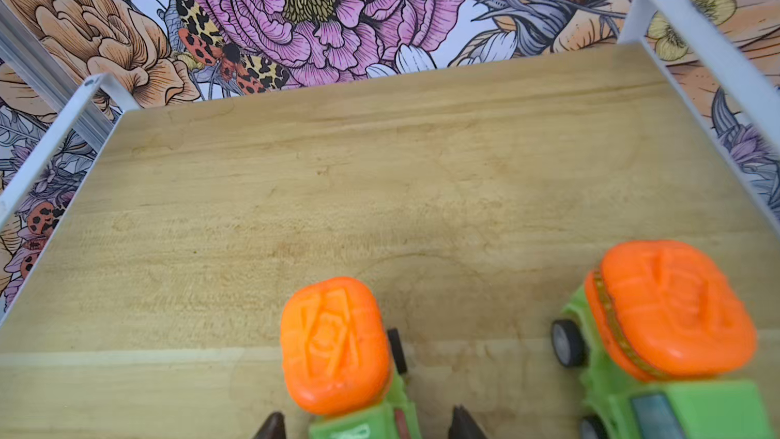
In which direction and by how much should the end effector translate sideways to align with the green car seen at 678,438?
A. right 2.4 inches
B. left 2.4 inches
A

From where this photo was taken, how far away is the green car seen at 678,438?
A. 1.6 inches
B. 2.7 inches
B

